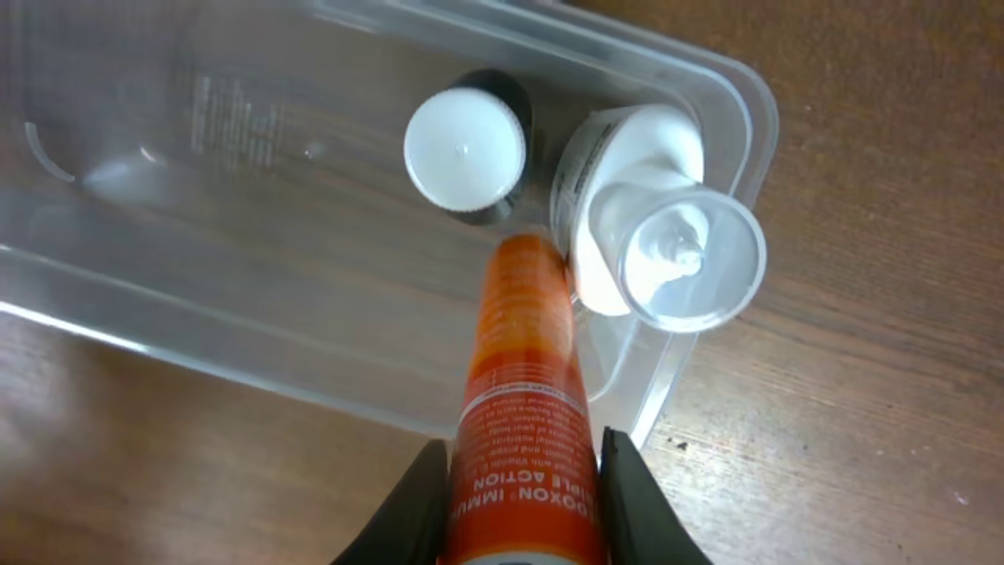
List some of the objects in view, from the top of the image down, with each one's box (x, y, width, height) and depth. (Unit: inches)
clear plastic bin: [0, 0, 777, 446], 9.9 in
black bottle with white cap: [403, 69, 130, 155], 4.9 in
white bottle with clear cap: [552, 105, 215, 228], 4.4 in

